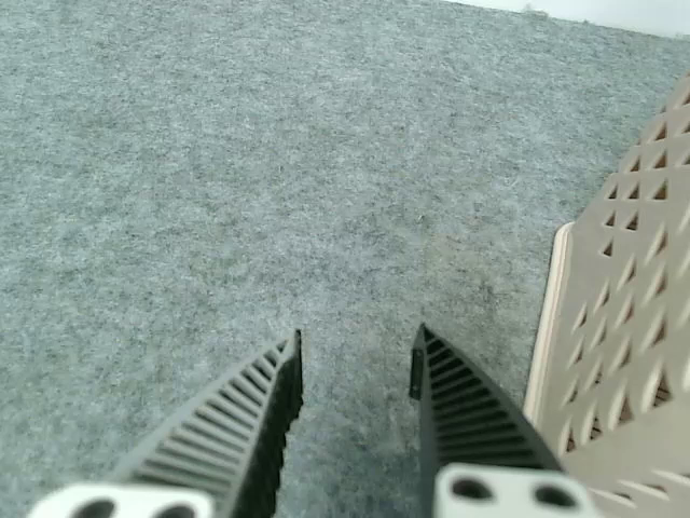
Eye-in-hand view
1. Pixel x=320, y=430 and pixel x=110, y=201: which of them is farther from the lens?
I'd go with pixel x=110, y=201.
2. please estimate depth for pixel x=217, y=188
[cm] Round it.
About 21 cm.
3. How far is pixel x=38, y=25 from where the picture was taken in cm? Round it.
Roughly 24 cm.
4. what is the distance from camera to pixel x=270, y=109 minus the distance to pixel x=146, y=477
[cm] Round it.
Estimated 16 cm.
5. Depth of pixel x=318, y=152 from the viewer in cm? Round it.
Its depth is about 23 cm.
